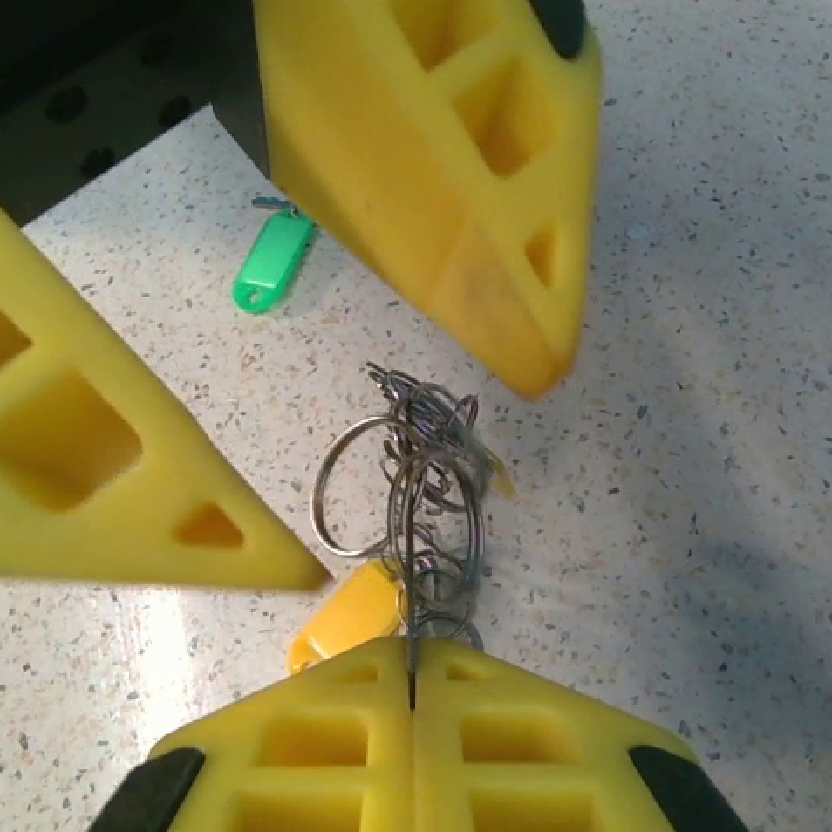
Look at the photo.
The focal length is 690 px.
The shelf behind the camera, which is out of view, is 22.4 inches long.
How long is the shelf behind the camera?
22.4 inches
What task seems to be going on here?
A gripper is holding up a bunch of linked metal rings, perhaps to handle or hand over some keys.
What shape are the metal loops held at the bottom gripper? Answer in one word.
Round
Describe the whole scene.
Yellow gripper fingers at the bottom of the view pinch a metal ring linked to a tangle of other rings, with an orange-yellow plastic tag near them. Two more yellow fingers with cut-out holes come in from the left and the top. A green plastic tag lies on a pale speckled surface, and something dark fills the top left corner.
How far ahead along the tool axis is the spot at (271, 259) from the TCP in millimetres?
Approximately 198 millimetres
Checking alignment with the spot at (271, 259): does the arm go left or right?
Left
